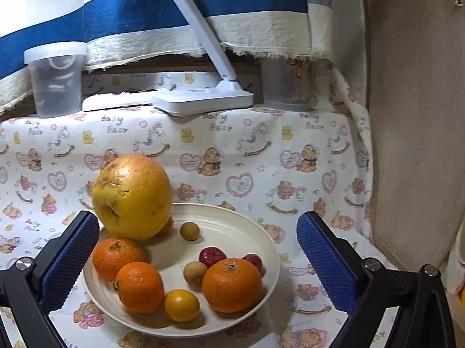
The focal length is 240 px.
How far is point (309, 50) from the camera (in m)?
0.235
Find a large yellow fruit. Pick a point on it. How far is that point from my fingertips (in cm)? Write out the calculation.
Where the fingertips would meet: pixel (200, 209), depth ≈ 12.9 cm
Large yellow fruit: pixel (132, 192), depth ≈ 21.1 cm
Forward = object depth − fingertip depth = 21.1 − 12.9 = 8.2 cm
Right of the fingertips ≈ -6.2 cm
Down from the fingertips ≈ 0.9 cm
Distance = √(forward² + right² + down²) = √(8.2² + (-6.2)² + 0.9²) = 10.3 cm
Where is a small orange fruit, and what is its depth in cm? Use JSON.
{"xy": [138, 283], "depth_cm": 15.7}
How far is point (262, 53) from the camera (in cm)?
26.0
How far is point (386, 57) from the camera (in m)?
0.233
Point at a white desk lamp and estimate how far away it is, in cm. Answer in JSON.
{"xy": [227, 95], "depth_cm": 30.9}
